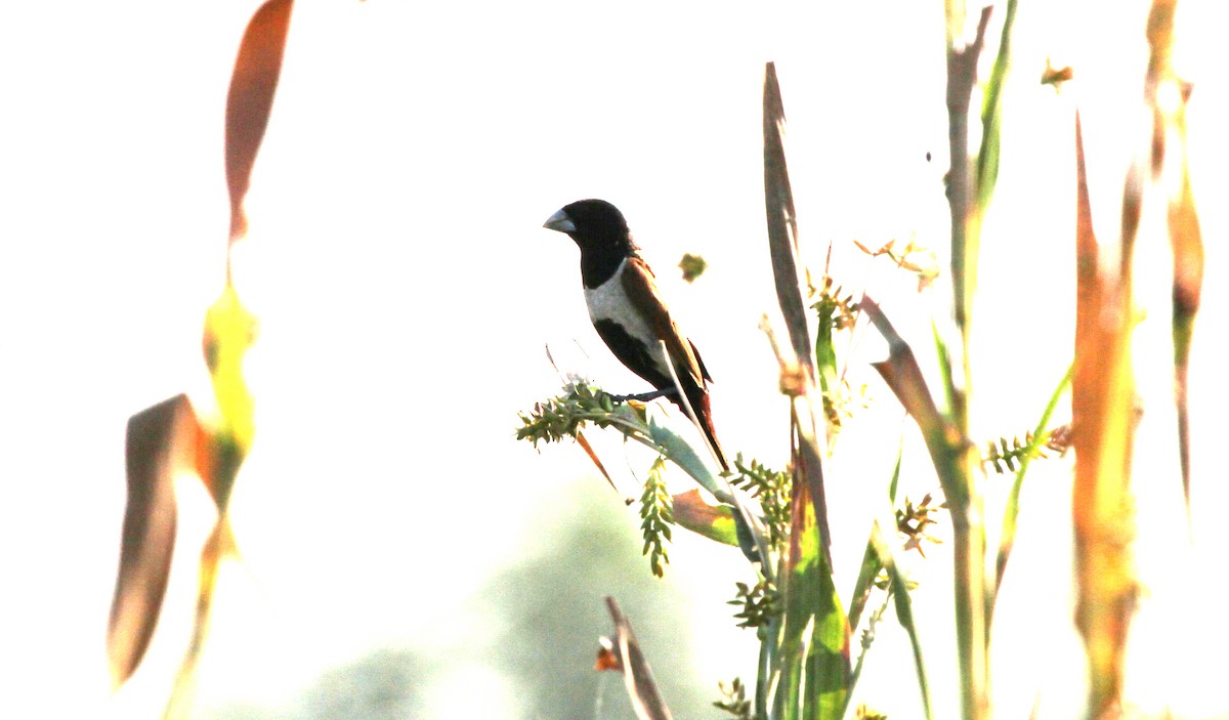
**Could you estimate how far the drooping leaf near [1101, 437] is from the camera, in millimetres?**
785

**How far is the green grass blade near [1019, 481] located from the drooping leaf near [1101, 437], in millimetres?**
83

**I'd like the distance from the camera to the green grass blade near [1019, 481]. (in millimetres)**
865

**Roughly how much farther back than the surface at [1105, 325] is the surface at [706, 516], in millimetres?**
191

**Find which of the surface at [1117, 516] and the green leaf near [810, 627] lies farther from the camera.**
green leaf near [810, 627]

